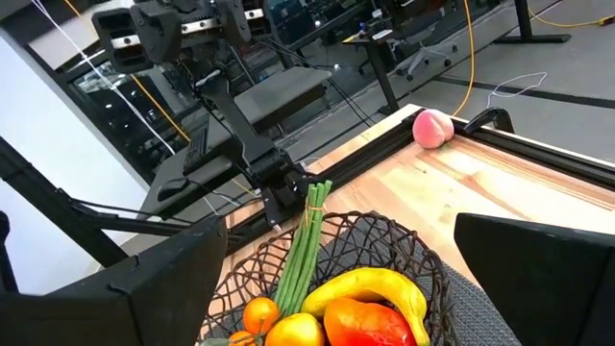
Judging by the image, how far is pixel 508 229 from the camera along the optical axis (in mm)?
85

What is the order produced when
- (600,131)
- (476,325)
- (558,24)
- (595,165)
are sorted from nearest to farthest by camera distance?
1. (476,325)
2. (595,165)
3. (600,131)
4. (558,24)

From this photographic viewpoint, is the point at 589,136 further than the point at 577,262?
Yes

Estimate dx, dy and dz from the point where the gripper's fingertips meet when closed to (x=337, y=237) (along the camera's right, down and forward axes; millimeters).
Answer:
(23, 72, 319)

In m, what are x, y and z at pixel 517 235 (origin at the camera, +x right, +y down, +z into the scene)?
(0.054, 0.017, 0.081)

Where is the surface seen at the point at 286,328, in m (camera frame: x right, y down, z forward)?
(-0.031, 0.184, 0.364)

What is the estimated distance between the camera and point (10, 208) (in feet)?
7.910

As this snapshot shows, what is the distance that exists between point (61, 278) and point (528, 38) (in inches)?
183.60

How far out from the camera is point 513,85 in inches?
93.42

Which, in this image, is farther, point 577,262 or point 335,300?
point 335,300

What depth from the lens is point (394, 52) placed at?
3504mm

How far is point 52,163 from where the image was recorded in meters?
2.626

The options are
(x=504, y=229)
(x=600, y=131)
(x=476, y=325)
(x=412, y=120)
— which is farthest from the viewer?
(x=600, y=131)

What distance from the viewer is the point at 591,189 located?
1.298 ft

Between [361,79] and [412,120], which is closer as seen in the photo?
[412,120]

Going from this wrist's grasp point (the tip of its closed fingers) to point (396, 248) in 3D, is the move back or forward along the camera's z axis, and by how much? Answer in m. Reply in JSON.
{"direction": "forward", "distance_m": 0.255}

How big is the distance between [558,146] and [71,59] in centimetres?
401.2

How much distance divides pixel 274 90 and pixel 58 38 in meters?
2.955

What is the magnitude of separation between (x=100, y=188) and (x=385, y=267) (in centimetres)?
332.4

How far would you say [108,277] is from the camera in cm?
6.2

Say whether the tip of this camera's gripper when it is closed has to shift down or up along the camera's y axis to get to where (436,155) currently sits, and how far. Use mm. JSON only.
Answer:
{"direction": "up", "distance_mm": 52}

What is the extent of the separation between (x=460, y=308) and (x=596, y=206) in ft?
0.698

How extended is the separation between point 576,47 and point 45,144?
14.417 ft

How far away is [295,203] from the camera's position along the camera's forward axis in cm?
67.6

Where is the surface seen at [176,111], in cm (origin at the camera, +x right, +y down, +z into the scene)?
(-151.9, -67.9, 343.3)

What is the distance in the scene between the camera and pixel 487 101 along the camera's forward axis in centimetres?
236.5

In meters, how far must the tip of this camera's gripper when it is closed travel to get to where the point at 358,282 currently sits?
0.284
